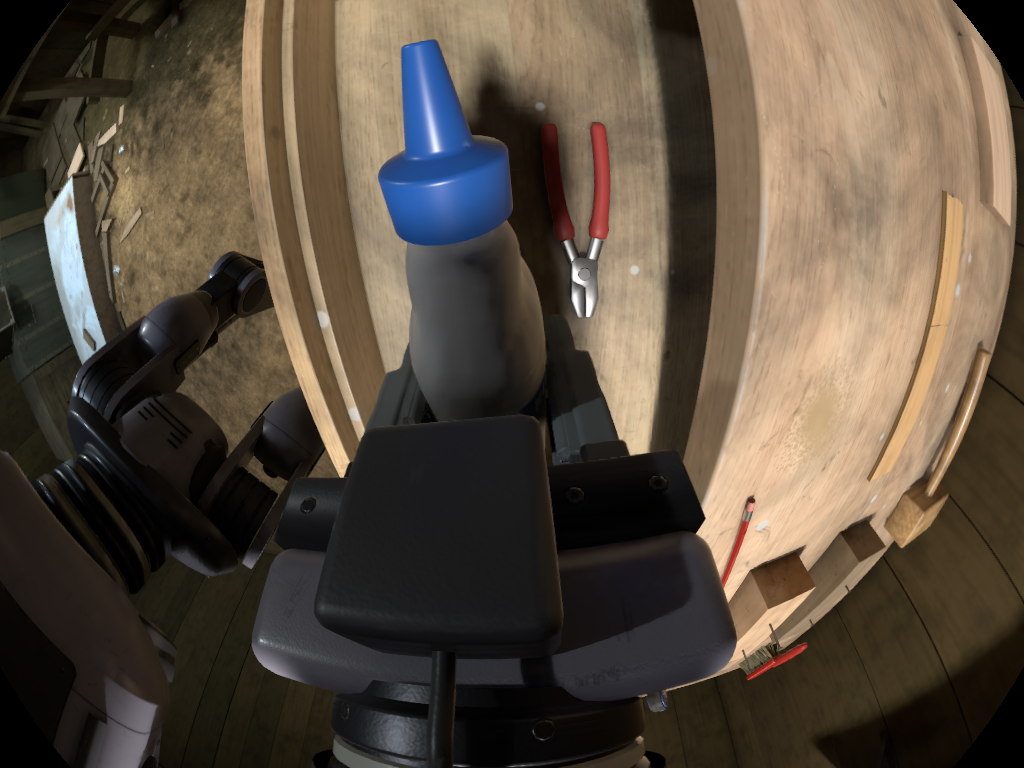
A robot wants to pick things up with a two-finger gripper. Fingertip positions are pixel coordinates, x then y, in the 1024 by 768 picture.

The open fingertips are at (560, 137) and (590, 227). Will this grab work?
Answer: No

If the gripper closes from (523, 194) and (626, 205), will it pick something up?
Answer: Yes

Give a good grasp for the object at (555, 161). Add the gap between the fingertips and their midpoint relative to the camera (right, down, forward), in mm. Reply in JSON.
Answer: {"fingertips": [[531, 176], [608, 246]], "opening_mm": 90, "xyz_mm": [50, -146, 271]}

